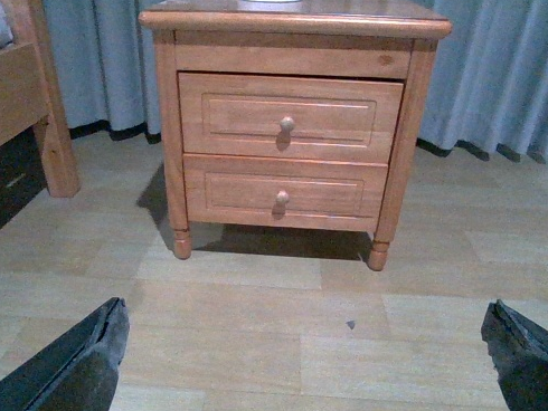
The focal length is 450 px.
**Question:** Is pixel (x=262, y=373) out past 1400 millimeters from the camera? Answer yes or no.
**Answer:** No

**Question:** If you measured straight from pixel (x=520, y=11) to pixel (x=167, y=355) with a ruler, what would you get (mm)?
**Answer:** 1231 millimeters

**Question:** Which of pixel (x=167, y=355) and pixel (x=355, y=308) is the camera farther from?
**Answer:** Pixel (x=355, y=308)

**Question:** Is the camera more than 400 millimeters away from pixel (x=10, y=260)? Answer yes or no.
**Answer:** Yes

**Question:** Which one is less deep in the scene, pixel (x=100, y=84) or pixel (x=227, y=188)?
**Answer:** Pixel (x=227, y=188)

